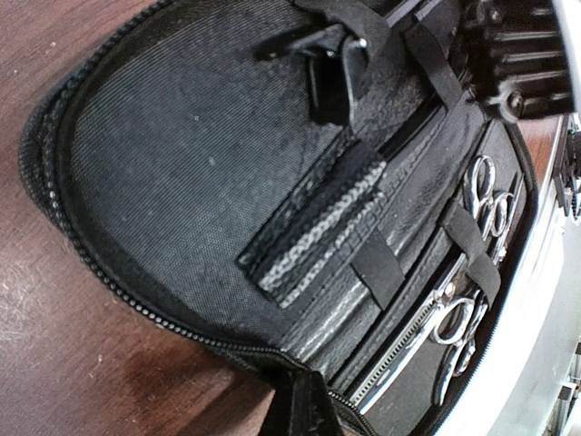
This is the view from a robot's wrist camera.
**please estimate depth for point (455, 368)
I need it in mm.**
Approx. 145 mm.

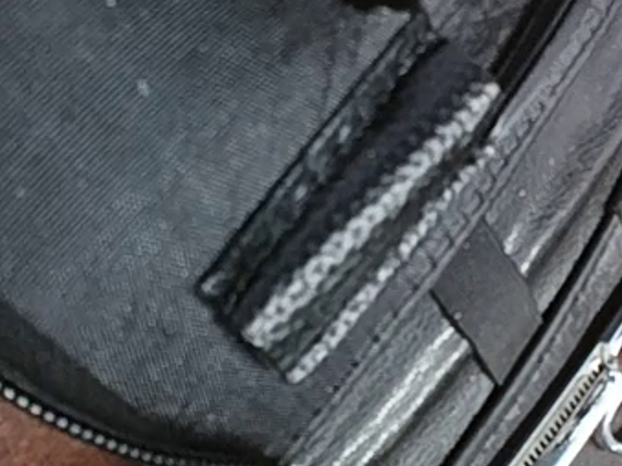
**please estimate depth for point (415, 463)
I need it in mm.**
Approx. 110 mm.

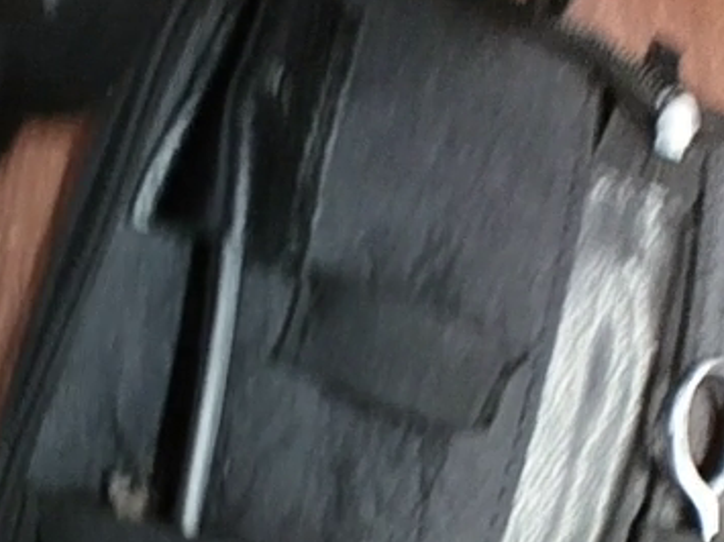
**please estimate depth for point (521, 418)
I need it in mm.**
Approx. 121 mm.

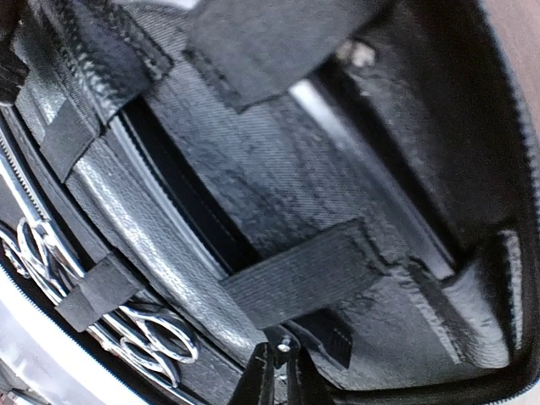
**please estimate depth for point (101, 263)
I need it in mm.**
Approx. 95 mm.

